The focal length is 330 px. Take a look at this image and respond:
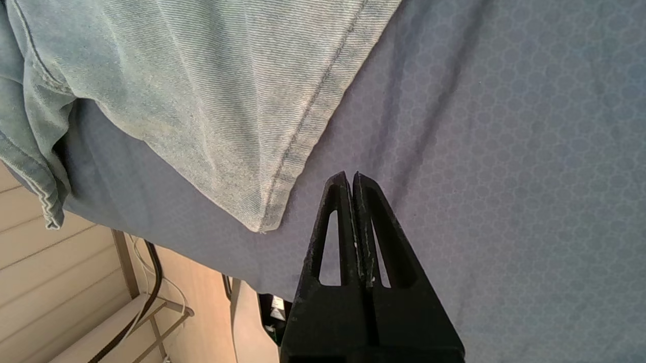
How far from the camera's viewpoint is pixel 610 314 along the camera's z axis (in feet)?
0.59

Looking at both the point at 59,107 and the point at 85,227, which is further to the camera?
the point at 85,227

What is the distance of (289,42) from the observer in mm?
192

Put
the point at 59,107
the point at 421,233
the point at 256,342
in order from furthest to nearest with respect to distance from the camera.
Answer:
the point at 256,342 > the point at 59,107 > the point at 421,233

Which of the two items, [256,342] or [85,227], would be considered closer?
[256,342]

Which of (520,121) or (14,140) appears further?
(14,140)

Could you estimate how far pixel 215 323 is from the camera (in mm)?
1550

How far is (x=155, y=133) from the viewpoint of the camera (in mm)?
274

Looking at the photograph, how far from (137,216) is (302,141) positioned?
0.788 ft

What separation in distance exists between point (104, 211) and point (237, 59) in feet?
0.92

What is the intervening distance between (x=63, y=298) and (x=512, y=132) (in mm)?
1742

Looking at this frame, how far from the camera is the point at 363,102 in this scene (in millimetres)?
196

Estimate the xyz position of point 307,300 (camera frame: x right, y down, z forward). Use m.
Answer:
(-0.004, 0.028, 0.077)

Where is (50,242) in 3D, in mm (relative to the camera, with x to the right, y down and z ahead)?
(-1050, 235, 1265)

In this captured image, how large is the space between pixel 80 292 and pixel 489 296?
1725mm

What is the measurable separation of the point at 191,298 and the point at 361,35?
165.0 cm

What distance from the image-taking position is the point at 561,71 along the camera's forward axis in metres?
0.15

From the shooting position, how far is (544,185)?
0.564 feet

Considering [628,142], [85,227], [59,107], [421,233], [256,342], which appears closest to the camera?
[628,142]

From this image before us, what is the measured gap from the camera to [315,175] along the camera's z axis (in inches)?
9.07

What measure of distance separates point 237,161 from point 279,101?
6.3 centimetres

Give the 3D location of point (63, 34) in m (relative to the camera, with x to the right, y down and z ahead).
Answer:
(-0.202, -0.114, 0.256)

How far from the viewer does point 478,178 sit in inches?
7.25
